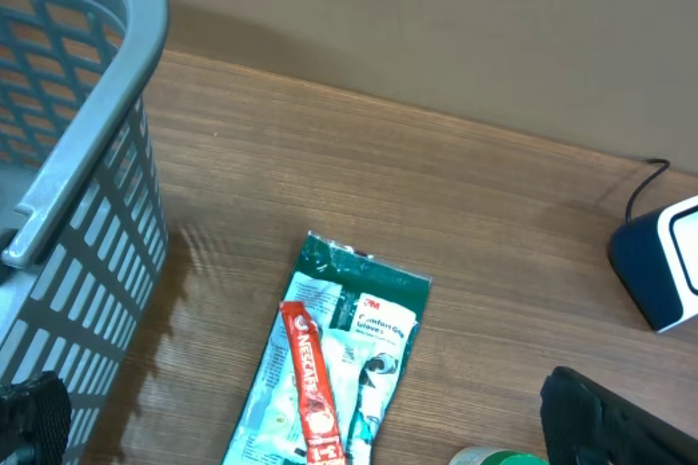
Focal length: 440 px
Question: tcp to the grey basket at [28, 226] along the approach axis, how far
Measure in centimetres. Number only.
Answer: 7

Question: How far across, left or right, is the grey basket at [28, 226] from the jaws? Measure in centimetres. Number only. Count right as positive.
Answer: -10

